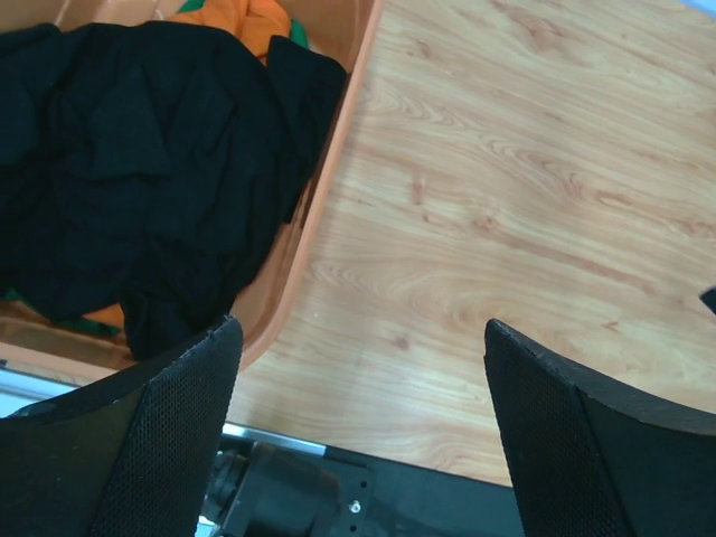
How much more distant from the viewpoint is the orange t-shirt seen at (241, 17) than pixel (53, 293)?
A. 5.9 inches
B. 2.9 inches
B
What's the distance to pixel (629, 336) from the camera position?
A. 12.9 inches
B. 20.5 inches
B
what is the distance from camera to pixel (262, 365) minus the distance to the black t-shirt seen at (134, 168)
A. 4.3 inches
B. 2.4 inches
A
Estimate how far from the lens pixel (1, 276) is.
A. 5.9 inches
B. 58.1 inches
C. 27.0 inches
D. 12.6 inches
D
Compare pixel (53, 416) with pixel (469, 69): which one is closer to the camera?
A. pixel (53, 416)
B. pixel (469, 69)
A
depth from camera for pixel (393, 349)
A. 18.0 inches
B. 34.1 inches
A
